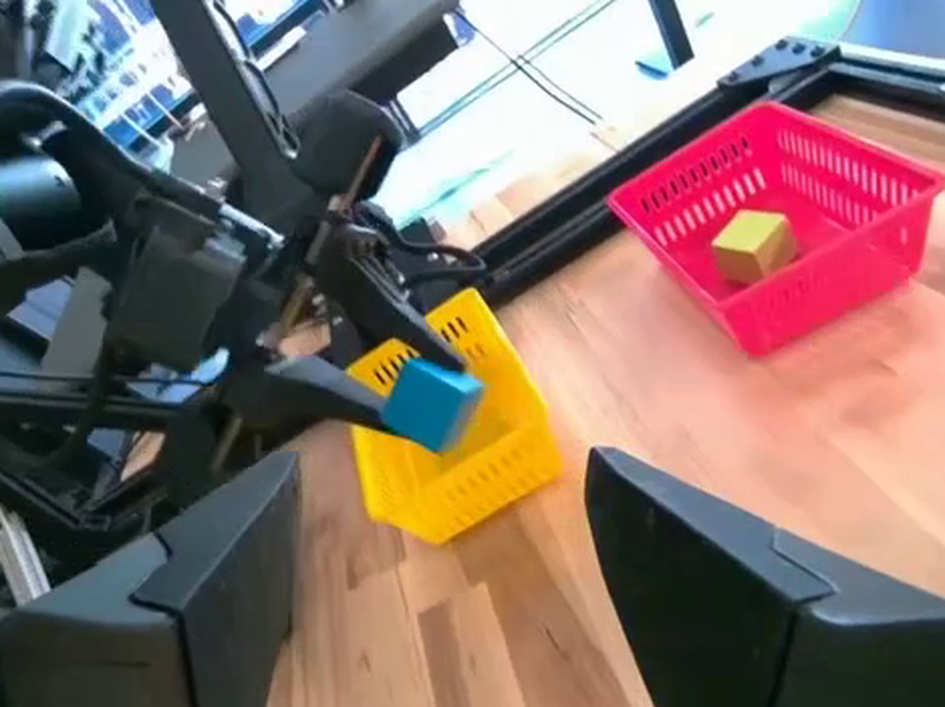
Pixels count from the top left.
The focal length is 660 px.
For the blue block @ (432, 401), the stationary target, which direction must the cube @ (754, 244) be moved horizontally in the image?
Left.
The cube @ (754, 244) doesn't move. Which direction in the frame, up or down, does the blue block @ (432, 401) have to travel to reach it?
Up.
